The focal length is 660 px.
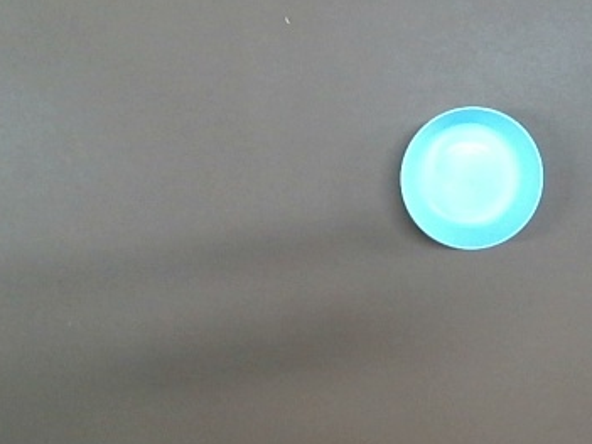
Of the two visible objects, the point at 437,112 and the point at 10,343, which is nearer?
the point at 437,112

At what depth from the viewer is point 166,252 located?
0.638 meters

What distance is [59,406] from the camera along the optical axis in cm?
68.2

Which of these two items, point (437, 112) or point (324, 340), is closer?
point (437, 112)

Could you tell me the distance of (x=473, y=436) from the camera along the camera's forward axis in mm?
604

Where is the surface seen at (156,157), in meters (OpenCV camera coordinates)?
(-0.127, -0.059, 0.628)

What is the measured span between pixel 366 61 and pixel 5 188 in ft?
1.185

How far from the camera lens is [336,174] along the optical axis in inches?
23.53

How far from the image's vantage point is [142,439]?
26.34 inches

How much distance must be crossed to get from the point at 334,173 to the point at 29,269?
1.021 ft

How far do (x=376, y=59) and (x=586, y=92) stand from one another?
18.6cm

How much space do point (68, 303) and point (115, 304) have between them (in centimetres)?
4.7

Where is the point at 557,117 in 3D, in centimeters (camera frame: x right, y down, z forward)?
(23.0, -9.3, 55.2)

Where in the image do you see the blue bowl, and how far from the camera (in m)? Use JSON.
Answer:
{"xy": [471, 181], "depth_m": 0.563}

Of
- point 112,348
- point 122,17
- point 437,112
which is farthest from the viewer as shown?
point 112,348

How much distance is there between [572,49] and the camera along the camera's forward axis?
1.781 feet

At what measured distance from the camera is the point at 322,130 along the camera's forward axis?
23.42 inches

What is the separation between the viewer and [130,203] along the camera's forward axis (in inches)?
25.14
